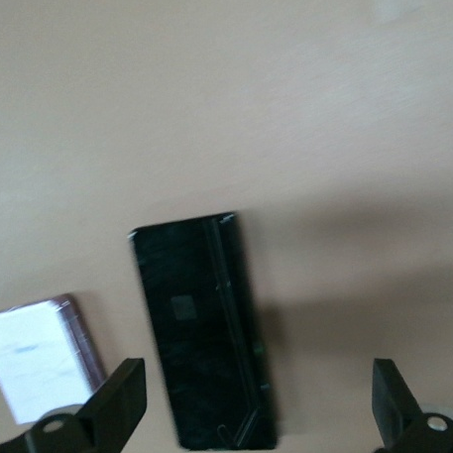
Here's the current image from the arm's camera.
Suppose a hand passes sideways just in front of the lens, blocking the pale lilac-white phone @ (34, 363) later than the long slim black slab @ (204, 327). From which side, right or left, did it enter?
right
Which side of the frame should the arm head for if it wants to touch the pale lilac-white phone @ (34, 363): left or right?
left
